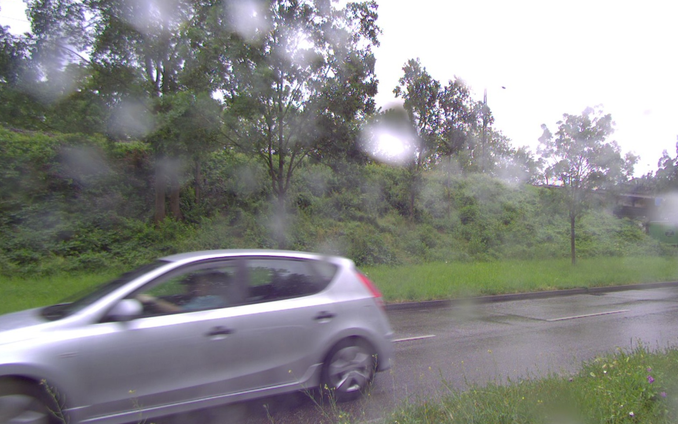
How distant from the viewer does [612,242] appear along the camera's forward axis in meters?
25.7

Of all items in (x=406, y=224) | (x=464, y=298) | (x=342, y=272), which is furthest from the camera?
(x=406, y=224)

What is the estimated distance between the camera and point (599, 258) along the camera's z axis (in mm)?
22392

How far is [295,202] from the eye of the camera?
70.0 feet

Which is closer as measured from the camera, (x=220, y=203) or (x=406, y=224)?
(x=220, y=203)

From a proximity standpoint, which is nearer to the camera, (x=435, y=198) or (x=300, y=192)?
(x=300, y=192)

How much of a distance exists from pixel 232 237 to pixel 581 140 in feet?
51.4

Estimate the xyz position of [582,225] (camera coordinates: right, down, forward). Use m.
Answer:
(17.44, 0.91, 29.71)

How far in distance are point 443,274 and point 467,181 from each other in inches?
689

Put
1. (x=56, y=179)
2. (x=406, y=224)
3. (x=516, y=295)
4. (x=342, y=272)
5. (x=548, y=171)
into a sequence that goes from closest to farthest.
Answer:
1. (x=342, y=272)
2. (x=516, y=295)
3. (x=56, y=179)
4. (x=548, y=171)
5. (x=406, y=224)

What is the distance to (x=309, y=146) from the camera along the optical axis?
43.6ft

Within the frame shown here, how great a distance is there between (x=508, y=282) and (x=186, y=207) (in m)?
13.2

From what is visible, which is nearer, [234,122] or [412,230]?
[234,122]

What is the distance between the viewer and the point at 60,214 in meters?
16.5

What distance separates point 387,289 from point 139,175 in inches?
735

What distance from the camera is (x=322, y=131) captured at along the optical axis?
1164 centimetres

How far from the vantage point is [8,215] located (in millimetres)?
15903

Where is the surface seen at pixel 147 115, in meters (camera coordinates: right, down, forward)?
(-5.14, -2.49, 12.30)

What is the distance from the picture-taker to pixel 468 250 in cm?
1995

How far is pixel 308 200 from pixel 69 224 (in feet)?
32.9

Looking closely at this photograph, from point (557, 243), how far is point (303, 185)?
15553mm

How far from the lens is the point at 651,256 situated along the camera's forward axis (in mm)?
22965

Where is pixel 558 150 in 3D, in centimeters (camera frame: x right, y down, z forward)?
(1021, -277, 1946)
